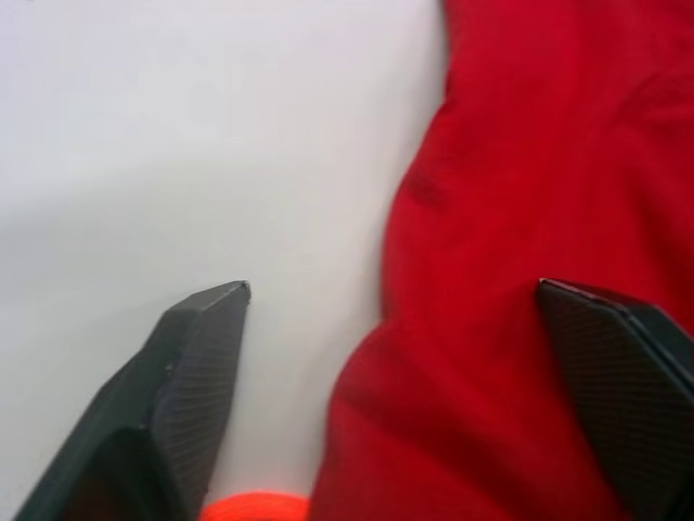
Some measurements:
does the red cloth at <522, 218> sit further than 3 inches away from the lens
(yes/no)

yes

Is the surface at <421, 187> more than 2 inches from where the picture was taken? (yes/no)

yes

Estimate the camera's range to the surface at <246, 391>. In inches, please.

3.7

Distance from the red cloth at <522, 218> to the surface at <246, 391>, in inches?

3.0

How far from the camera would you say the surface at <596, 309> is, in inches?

2.9

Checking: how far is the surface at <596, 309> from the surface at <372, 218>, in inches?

2.3

